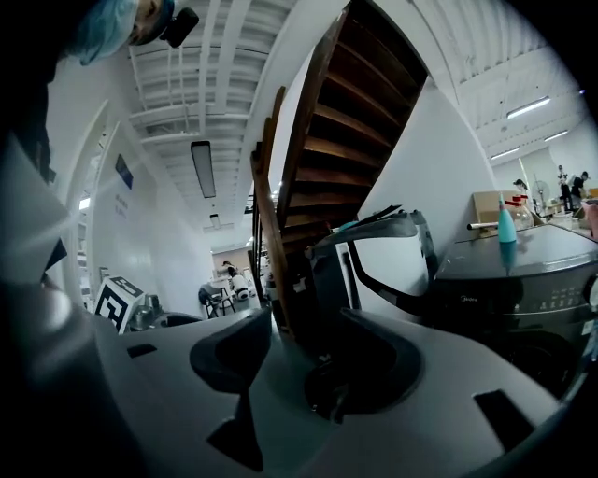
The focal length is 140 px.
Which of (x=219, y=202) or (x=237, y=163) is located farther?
(x=219, y=202)

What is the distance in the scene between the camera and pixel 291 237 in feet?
5.767

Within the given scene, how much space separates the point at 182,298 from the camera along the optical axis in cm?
166.9

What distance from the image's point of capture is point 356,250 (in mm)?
666

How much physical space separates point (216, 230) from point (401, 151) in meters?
4.613

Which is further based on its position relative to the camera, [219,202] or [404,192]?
[219,202]

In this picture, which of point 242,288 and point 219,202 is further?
point 242,288

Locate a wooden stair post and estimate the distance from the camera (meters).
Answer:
(272, 251), 1.486 meters

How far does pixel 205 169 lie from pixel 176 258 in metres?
1.456

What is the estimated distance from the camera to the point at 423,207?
125.4 cm

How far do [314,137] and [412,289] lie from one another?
127.3cm

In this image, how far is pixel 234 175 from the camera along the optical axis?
2211mm

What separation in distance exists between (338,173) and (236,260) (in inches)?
159.72

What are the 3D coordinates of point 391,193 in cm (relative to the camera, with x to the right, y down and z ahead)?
(110.9, -58.2, 152.9)

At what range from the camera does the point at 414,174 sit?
49.43 inches

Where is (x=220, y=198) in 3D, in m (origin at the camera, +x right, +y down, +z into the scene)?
(-1.833, -0.941, 2.806)

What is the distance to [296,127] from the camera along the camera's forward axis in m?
0.911

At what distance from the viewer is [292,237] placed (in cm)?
177.3

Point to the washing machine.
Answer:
(523, 279)
